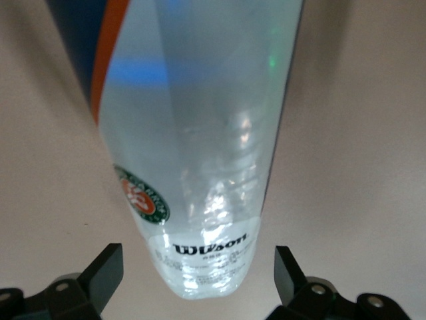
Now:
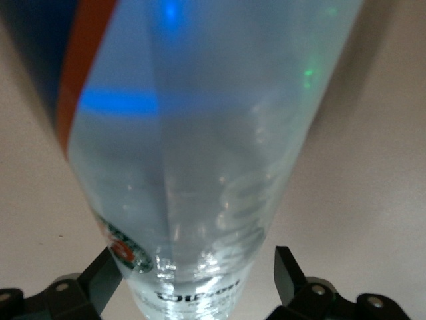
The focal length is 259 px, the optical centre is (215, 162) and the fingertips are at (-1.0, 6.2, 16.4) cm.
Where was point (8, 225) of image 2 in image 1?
[40, 215]
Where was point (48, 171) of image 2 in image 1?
[74, 160]
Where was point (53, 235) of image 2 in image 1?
[79, 224]
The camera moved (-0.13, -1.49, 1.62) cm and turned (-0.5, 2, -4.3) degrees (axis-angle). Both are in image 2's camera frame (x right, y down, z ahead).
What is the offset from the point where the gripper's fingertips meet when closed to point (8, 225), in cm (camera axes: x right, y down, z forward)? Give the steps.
In image 1: (40, 215)
Lens distortion: small
With the camera's turn undone = (40, 215) rotated by (0.5, -2, 4.3) degrees = (23, 200)
Disparity in y = 200 - 225 = -25 px
Pixels from centre = 200 - 162 = 38 px
Depth = (focal length * move down - pixels from centre * move ahead) / disparity = (259 * (-1.49) - 38 * 1.62) / (-25) = (-385.91 - 61.56) / (-25) = -447.47 / (-25) = 17.9 cm
Right of the camera ≈ -14.5 cm
Down from the camera ≈ 4.4 cm
Offset = (right, down, depth) - fingertips = (-14.5, 4.4, 17.9) - (-1.0, 6.2, 16.4) = (-13.5, -1.8, 1.5) cm
Between the fingers? no
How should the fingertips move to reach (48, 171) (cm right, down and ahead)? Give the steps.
In image 1: (74, 160)
Lens distortion: small
With the camera's turn undone = (74, 160) rotated by (0.5, -2, 4.3) degrees = (63, 147)
Disparity in y = 147 - 171 = -24 px
Pixels from centre = 147 - 162 = -15 px
Depth = (focal length * move down - pixels from centre * move ahead) / disparity = (259 * (-1.49) - (-15) * 1.62) / (-24) = (-385.91 - (-24.3)) / (-24) = -361.61 / (-24) = 15.1 cm
Right of the camera = (x - centre x) * depth / focal length = (48 - 215) * 15.1 / 259 = -9.7 cm
Down from the camera = (y - centre y) * depth / focal length = (171 - 162) * 15.1 / 259 = 0.5 cm
Offset = (right, down, depth) - fingertips = (-9.7, 0.5, 15.1) - (-1.0, 6.2, 16.4) = (-8.7, -5.7, -1.3) cm
Between the fingers? no
